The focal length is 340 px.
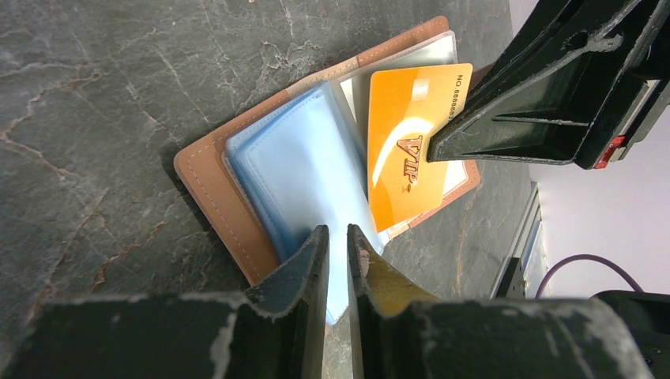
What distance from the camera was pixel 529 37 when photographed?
0.17m

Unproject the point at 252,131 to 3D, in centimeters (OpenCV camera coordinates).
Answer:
(-3.1, -2.1, 12.1)

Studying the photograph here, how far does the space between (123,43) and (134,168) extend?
0.120 ft

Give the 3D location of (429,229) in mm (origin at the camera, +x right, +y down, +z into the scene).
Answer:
(66, 29, 254)

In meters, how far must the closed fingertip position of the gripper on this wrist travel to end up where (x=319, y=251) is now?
0.04

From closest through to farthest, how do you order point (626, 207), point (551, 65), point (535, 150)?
1. point (551, 65)
2. point (535, 150)
3. point (626, 207)

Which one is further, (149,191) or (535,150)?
(535,150)

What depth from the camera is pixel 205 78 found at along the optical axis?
4.66 inches

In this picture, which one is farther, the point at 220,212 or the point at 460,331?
the point at 220,212

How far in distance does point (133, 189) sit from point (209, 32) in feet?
0.20

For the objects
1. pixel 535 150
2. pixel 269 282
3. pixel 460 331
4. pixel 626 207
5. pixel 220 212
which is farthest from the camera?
pixel 626 207

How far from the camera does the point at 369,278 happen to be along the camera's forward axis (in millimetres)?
88

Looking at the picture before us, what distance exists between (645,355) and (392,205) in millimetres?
265

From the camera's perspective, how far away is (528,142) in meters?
0.19

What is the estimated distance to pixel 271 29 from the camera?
0.14 meters

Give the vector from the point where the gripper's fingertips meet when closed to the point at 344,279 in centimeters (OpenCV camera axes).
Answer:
(0.4, 2.4, 1.3)

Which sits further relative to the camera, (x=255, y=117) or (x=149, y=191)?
(x=255, y=117)

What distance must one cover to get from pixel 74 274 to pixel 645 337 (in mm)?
387

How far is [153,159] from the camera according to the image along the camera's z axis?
10.5 cm

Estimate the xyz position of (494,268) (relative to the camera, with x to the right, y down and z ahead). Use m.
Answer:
(0.174, 0.088, 0.384)

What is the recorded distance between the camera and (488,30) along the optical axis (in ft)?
1.26

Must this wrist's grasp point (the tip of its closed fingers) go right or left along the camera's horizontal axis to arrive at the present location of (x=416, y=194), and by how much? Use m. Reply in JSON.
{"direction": "right", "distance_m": 0.044}

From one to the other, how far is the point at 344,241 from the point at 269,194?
51 millimetres

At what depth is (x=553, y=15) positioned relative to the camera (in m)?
0.16

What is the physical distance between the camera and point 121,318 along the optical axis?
32 mm

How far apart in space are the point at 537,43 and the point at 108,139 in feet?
0.61

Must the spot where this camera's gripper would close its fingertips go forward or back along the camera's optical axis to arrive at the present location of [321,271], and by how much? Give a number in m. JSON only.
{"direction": "back", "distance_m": 0.049}
